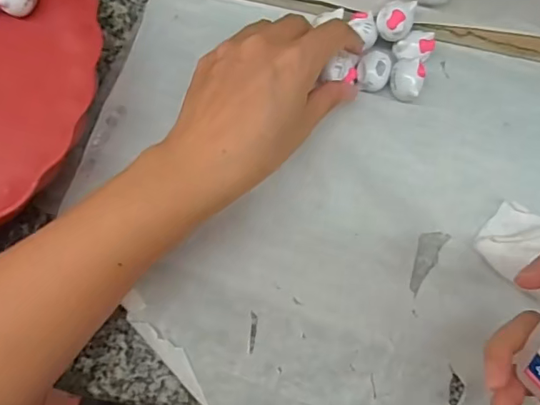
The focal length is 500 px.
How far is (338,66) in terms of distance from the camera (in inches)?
11.93

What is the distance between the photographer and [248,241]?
299 millimetres

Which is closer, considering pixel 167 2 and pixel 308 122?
pixel 308 122

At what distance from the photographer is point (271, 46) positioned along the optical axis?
0.24 metres

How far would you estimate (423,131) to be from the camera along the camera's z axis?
0.31 meters

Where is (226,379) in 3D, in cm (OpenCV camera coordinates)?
(-2.4, 9.9, 29.0)

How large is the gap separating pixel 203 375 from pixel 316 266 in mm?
87

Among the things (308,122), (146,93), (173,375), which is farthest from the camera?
(146,93)

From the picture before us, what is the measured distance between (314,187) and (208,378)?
0.12 meters

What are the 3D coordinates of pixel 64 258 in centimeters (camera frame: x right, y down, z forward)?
(-9.1, 2.5, 23.5)

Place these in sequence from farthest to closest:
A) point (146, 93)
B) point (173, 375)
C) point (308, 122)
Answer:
1. point (146, 93)
2. point (173, 375)
3. point (308, 122)

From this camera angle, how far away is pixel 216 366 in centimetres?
29.2

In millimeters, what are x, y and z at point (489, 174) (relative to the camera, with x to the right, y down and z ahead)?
(136, -17, 300)

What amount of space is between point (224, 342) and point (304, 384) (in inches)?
2.00

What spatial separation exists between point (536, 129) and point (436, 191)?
77mm

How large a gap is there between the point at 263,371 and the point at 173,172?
4.97 inches

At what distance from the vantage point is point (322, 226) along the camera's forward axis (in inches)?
11.81

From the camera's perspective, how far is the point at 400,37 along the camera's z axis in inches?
11.73

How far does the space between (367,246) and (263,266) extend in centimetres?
6.2

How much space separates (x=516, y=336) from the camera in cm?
22.8

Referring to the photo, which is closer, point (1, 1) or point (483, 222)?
point (483, 222)

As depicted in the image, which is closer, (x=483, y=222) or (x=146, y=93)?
(x=483, y=222)

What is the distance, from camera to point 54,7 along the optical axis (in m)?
0.34
